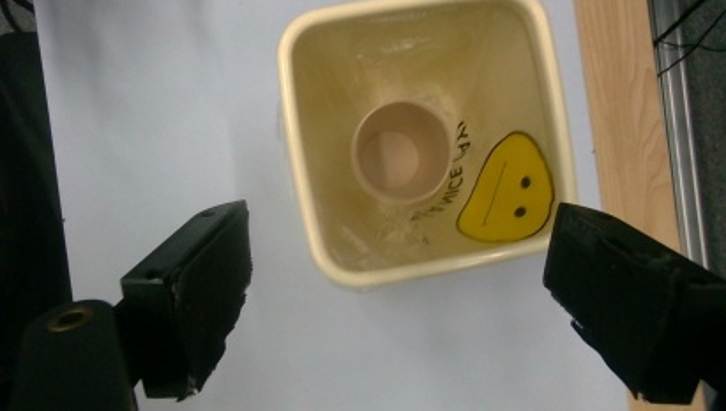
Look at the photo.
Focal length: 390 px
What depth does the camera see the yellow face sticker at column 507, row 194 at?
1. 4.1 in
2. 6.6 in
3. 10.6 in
3
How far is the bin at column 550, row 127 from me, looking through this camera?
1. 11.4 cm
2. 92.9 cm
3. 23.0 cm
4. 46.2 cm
3
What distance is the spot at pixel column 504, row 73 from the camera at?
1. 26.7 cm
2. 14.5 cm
1
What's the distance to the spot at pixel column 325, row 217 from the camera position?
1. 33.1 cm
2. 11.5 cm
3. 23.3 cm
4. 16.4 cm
3
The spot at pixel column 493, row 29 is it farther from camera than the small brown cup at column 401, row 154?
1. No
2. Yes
1
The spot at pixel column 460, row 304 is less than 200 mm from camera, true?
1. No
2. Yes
1
